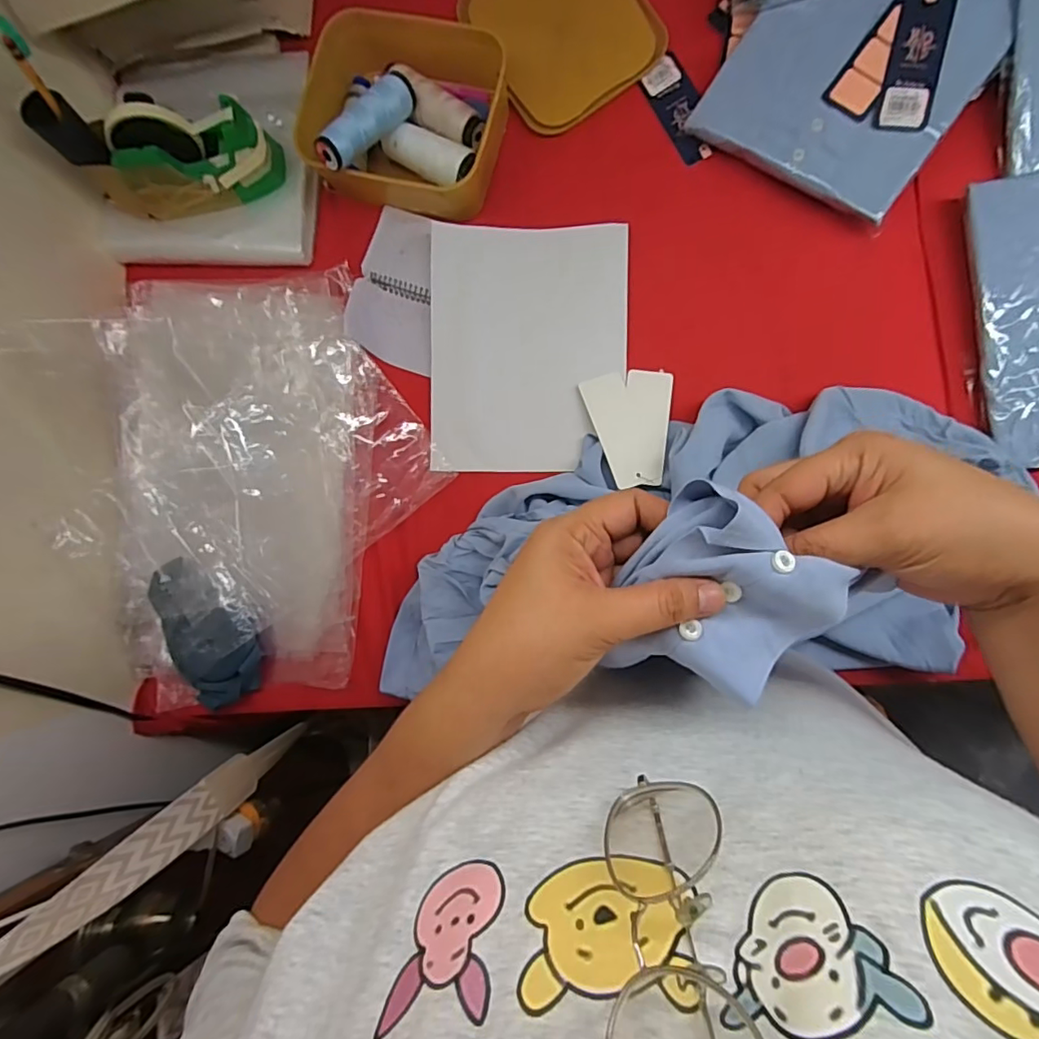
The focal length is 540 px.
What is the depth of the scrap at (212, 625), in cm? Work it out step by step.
Endpoints: (172, 559), (241, 698)
Physical size ≈ 16.7 cm
Size in pixels = √((241 − 172)² + (698 − 559)²) = 155 px
Distance from the camera = focal length × physical size ÷ size in pixels = 540 × 16.7 ÷ 155 = 58.2 cm
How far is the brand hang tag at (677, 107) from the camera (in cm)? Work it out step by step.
Endpoints: (654, 64), (709, 156)
Physical size ≈ 11.1 cm
Size in pixels = √((709 − 654)² + (156 − 64)²) = 107 px
Distance from the camera = focal length × physical size ÷ size in pixels = 540 × 11.1 ÷ 107 = 56.0 cm
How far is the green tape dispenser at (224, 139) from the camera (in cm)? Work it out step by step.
Endpoints: (117, 207), (266, 131)
Physical size ≈ 17.7 cm
Size in pixels = √((266 − 117)² + (207 − 131)²) = 167 px
Distance from the camera = focal length × physical size ÷ size in pixels = 540 × 17.7 ÷ 167 = 57.2 cm
